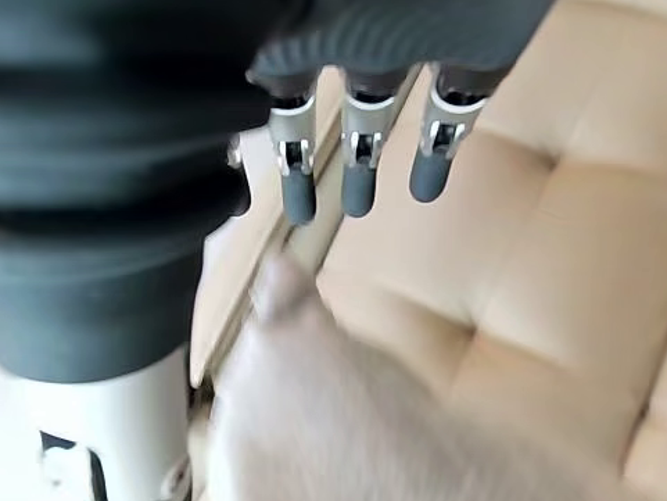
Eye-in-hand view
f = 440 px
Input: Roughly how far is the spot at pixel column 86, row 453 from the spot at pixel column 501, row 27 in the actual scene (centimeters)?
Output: 10.2
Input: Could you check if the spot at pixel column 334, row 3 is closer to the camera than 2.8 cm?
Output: no
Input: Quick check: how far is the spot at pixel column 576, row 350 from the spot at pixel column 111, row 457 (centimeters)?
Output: 52.0
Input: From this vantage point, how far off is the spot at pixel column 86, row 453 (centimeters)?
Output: 6.8
